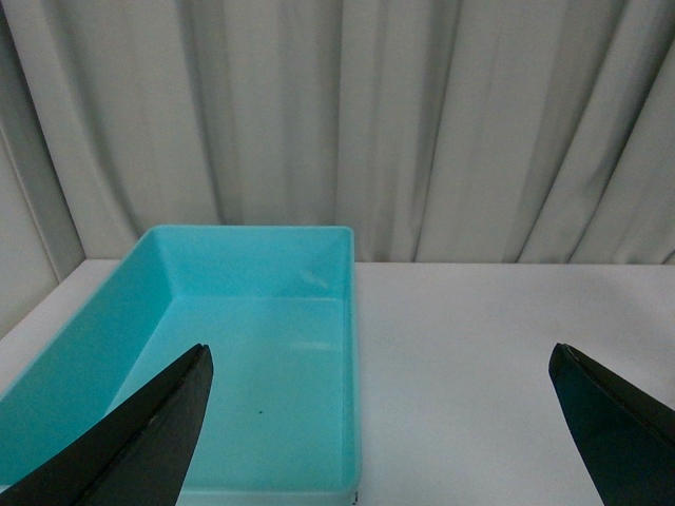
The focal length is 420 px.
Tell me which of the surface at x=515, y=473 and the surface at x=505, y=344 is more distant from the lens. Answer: The surface at x=505, y=344 is deeper.
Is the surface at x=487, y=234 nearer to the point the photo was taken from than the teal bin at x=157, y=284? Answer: No
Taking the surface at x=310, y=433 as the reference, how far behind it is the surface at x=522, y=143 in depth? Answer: It's 13.6cm farther away.
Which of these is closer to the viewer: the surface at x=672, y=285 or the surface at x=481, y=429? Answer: It looks like the surface at x=481, y=429 is nearer.
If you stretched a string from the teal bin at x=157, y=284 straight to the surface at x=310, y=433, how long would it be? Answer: Around 27.1cm, point to point.
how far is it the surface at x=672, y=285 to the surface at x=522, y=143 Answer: About 31.5cm, straight-line.
